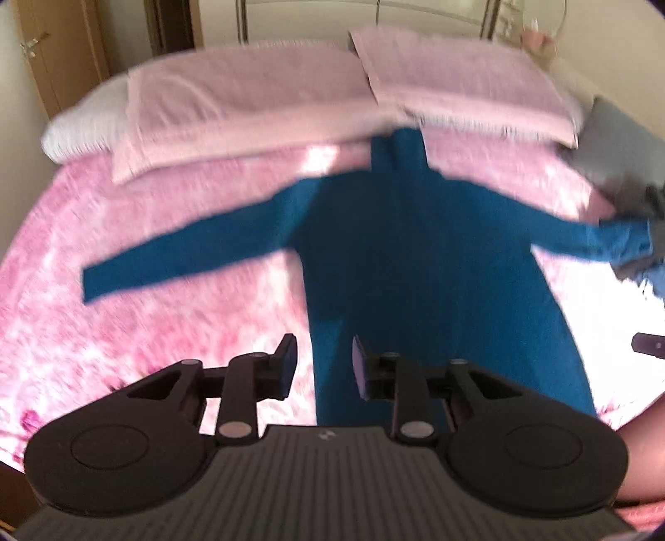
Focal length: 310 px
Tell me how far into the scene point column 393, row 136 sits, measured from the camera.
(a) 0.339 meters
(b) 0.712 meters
b
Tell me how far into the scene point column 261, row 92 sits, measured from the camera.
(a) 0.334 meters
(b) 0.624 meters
b
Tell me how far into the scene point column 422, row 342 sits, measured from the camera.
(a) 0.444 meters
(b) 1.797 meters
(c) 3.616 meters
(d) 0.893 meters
a
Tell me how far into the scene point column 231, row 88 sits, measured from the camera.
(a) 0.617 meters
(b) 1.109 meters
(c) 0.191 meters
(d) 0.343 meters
a
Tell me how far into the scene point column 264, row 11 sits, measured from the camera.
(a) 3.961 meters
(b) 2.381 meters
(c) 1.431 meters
c
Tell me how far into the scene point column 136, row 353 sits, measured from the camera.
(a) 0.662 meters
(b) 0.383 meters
b
